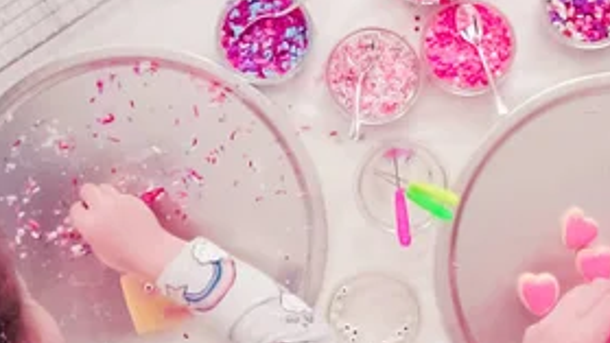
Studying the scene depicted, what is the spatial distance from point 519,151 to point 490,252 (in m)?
0.11

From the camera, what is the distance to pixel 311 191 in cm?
118

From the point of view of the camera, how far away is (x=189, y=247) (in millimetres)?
1140

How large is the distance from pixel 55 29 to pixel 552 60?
1.72 ft

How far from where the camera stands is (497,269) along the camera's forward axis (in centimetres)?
116

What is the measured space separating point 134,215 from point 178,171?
7 cm

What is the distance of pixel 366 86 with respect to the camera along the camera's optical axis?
1.18 meters

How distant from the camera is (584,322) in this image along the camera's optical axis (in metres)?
0.94

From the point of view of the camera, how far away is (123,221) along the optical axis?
1.16 metres

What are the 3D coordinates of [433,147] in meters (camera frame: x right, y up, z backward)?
(0.14, 0.03, -1.18)

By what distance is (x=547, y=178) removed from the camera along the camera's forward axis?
45.5 inches

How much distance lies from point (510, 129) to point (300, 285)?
0.27 metres

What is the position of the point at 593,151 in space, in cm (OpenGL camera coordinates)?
(30, 2, -115)

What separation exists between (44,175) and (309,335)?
0.32 m

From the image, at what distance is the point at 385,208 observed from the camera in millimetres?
1190

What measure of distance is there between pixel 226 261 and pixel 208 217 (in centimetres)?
8

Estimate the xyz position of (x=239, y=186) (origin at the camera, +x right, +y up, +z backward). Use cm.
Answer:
(-7, -2, -119)

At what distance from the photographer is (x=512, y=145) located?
45.7 inches
